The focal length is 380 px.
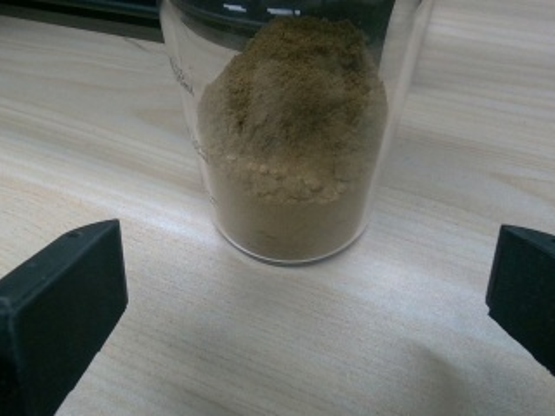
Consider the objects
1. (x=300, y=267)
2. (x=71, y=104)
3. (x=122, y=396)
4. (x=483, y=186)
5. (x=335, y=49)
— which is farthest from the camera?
(x=71, y=104)

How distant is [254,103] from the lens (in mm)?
98

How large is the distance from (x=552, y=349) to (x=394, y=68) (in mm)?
74

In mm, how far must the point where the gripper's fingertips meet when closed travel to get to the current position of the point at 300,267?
39

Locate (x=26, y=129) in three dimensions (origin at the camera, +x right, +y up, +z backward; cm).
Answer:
(-13.7, 4.3, -20.2)

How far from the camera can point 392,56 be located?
0.095 meters

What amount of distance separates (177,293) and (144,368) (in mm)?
28

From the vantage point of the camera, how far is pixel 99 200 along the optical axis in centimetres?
17.0

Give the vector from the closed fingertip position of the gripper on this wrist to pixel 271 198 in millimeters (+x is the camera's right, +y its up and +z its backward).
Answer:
(-9, 10, -11)

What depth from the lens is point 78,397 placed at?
4.68 inches

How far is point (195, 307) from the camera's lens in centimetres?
13.8

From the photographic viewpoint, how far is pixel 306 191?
0.120m

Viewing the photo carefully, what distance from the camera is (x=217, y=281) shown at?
0.144 meters

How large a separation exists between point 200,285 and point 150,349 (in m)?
0.028

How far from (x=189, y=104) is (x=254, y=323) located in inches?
3.04

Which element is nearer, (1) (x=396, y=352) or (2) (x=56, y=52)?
(1) (x=396, y=352)

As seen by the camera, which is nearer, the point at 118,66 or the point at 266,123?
the point at 266,123

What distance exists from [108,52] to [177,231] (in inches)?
6.43

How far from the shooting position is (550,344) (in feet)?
0.256

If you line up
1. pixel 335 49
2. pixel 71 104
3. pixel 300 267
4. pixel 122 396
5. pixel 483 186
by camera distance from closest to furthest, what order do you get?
pixel 335 49, pixel 122 396, pixel 300 267, pixel 483 186, pixel 71 104

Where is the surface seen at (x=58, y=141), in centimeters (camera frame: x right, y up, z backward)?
(-11.6, 3.5, -19.6)

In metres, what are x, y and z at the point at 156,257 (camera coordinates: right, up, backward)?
(-0.049, -0.020, -0.151)

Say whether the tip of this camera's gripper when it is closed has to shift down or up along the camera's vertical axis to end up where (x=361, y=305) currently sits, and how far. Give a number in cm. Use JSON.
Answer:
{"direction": "down", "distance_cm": 2.9}

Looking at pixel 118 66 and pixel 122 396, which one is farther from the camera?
pixel 118 66

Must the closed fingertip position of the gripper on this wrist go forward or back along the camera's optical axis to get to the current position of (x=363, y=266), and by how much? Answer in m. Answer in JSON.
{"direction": "forward", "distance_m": 0.035}

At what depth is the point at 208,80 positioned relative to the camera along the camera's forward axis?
0.321ft

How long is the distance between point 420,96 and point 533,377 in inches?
5.89
